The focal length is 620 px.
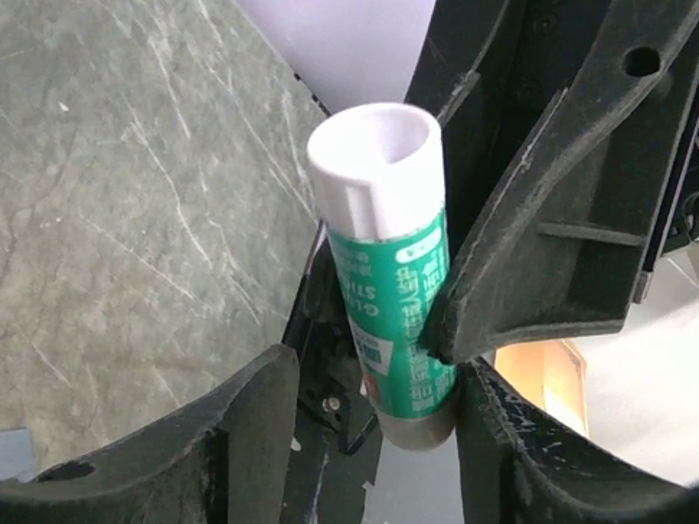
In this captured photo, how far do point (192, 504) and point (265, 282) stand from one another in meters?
0.414

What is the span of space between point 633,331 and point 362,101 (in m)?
0.760

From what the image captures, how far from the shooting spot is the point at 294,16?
662mm

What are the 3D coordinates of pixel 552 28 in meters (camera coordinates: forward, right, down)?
(0.158, 0.053, -0.060)

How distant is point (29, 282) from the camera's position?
1.111ft

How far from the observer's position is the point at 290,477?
16.76 inches

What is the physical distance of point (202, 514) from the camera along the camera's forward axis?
8.0 centimetres

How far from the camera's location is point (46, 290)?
0.344 m

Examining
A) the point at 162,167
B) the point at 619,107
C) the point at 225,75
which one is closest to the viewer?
the point at 619,107

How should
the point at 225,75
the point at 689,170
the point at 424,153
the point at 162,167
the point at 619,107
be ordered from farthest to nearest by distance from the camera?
the point at 225,75
the point at 162,167
the point at 689,170
the point at 619,107
the point at 424,153

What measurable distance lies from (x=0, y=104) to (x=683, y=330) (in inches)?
45.37

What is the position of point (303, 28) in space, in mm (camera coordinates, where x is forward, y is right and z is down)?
(670, -47, -247)

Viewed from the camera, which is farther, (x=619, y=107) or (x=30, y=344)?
(x=30, y=344)

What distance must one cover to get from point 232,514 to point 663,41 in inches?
4.89

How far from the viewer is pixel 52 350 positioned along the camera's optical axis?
13.16 inches

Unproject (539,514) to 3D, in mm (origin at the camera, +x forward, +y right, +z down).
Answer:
(61, 19, 26)

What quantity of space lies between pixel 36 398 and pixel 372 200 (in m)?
0.291

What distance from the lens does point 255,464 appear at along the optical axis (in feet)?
0.359

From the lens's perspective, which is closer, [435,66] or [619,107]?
[619,107]

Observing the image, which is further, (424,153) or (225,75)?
(225,75)

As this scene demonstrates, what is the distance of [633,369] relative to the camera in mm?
1239

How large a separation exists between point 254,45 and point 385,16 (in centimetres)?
14.0

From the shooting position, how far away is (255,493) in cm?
11.0
